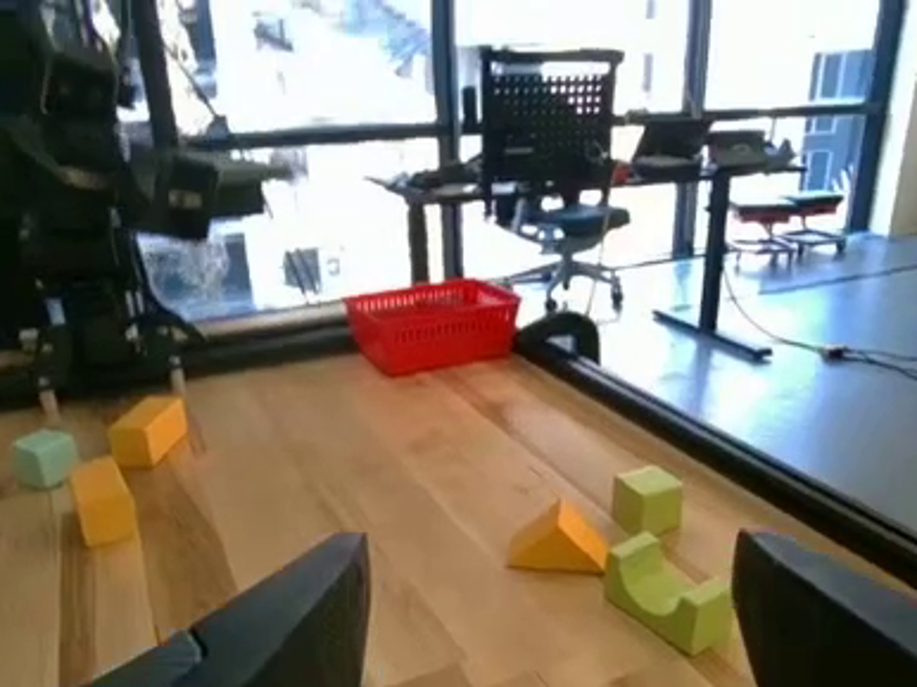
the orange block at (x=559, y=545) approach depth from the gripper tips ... 28.0 cm.
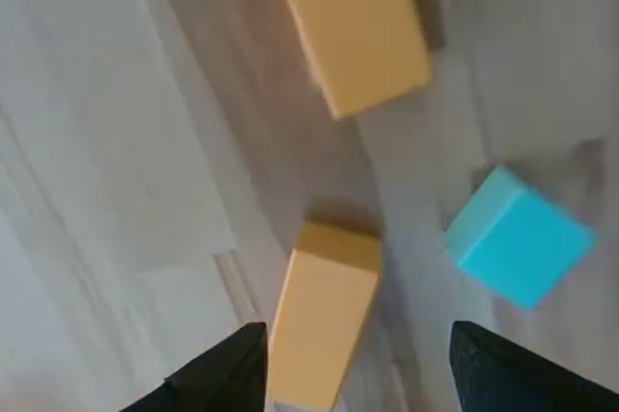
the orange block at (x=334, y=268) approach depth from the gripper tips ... 4.0 cm.
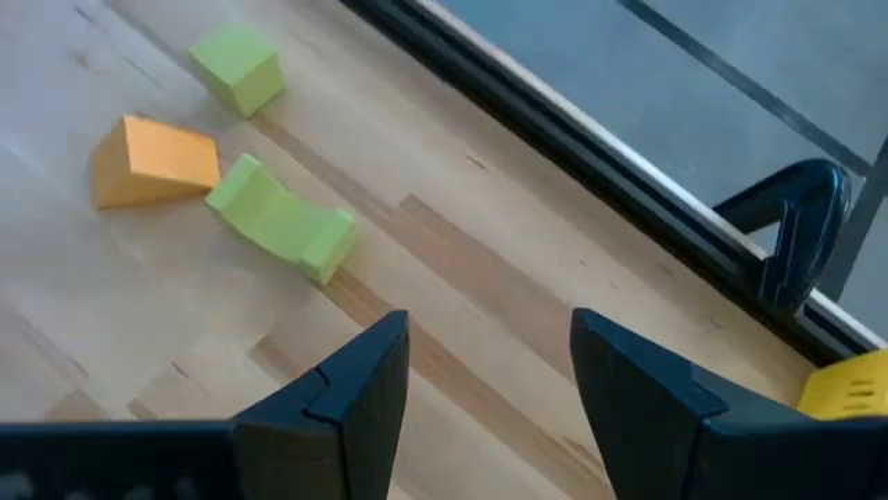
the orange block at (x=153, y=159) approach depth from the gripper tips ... 11.0 cm.
